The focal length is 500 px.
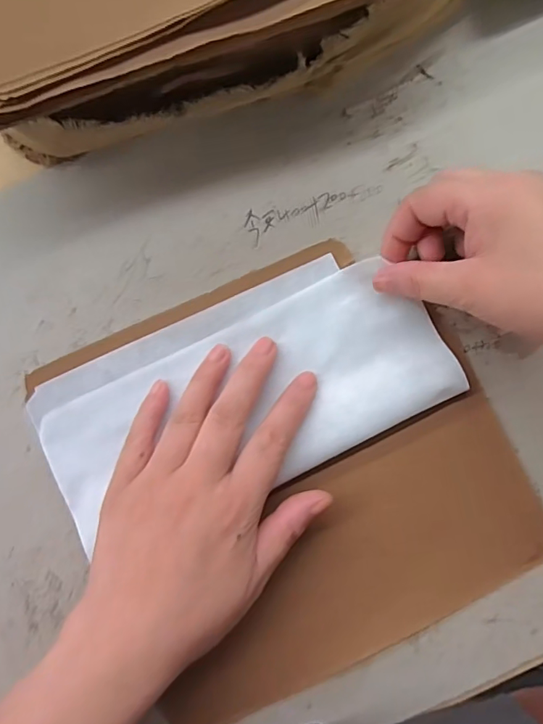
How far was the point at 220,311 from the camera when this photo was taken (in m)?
0.290

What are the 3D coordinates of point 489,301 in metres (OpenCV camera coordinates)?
(0.098, -0.028, 0.225)

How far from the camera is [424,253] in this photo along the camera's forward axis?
0.268 m

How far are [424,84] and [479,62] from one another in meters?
0.036

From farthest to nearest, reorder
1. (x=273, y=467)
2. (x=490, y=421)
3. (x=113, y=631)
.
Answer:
1. (x=490, y=421)
2. (x=273, y=467)
3. (x=113, y=631)

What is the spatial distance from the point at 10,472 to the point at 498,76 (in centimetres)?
36.8

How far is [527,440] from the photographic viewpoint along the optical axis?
28.6 cm

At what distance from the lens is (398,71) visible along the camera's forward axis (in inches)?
11.68

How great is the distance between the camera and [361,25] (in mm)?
262

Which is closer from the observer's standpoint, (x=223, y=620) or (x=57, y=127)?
(x=223, y=620)

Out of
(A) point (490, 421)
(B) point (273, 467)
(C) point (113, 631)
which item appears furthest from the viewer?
(A) point (490, 421)

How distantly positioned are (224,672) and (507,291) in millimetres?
248

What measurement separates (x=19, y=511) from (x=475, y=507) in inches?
10.19

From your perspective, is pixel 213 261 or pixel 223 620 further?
pixel 213 261

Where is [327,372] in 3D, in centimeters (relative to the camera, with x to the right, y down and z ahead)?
(3.2, 0.6, 28.4)

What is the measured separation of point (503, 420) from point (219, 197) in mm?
209

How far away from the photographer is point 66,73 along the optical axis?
0.743 feet

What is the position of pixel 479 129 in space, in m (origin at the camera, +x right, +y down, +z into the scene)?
(0.122, -0.137, 0.293)

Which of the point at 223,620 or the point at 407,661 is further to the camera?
the point at 407,661

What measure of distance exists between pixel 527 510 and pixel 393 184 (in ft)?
0.664

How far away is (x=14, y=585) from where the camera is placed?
277 mm

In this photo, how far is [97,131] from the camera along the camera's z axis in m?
0.261

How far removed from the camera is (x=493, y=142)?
29.3 centimetres
